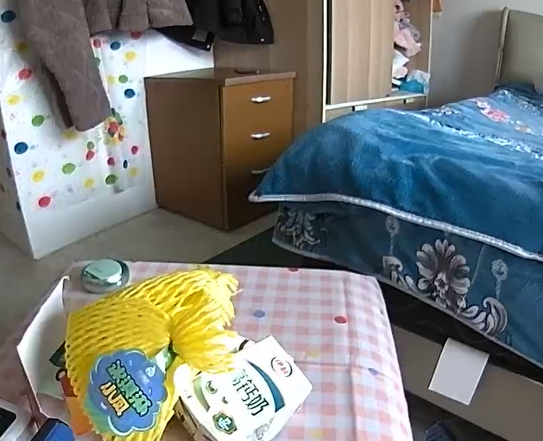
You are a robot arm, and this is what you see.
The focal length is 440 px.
more distant: point x=171, y=347 or point x=178, y=237:
Point x=178, y=237.
farther from viewpoint point x=46, y=274 vs point x=435, y=29:
Point x=435, y=29.
depth reading for point x=130, y=394:
28cm.
range to point x=517, y=6:
202cm.
point x=435, y=29 / point x=171, y=347 distance:
266cm.
